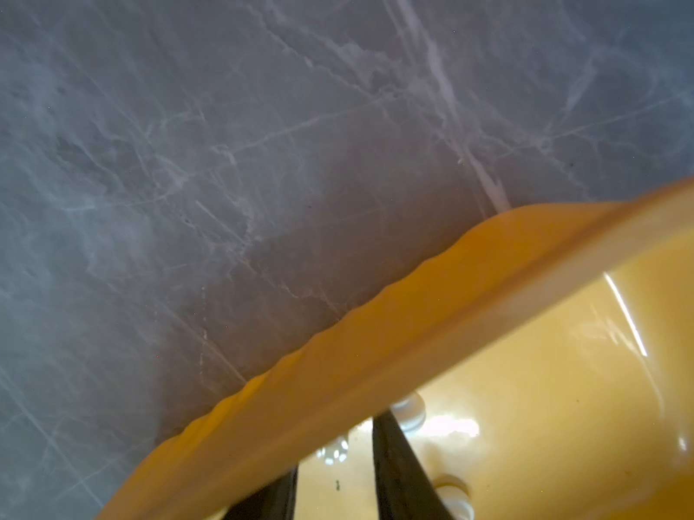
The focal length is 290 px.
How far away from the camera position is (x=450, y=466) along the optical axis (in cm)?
12.7

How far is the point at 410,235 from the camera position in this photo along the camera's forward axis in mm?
106

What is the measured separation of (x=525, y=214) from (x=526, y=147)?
0.069ft

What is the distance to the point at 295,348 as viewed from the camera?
0.381ft

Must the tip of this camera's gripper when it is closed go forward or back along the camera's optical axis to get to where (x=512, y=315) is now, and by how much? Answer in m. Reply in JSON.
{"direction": "back", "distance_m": 0.051}

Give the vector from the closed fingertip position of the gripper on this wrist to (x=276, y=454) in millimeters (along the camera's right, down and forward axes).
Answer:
(-8, -17, -43)

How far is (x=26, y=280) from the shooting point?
112mm

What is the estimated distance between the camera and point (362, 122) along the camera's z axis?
0.099 metres

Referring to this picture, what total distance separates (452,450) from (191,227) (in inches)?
5.33

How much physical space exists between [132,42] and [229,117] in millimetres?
38

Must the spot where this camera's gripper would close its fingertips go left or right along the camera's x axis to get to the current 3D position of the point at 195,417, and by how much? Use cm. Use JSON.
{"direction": "left", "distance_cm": 6.1}

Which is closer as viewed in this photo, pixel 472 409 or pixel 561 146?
pixel 561 146

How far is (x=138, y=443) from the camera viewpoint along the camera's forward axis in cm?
12.9

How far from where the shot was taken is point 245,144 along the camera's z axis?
0.101 m

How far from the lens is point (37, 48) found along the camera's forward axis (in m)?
0.093

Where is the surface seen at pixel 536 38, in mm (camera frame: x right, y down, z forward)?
(60, -66, 94)

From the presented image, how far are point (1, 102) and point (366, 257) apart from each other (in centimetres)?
13.8

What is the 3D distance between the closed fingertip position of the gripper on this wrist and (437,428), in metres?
0.053

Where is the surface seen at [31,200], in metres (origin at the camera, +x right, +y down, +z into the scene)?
(-0.118, -0.021, 0.105)

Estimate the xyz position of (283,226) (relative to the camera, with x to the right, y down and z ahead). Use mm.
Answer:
(-24, -11, 106)

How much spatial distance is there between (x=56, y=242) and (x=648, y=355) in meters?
0.228

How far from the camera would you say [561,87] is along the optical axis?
9.7 centimetres

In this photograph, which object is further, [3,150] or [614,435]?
[614,435]
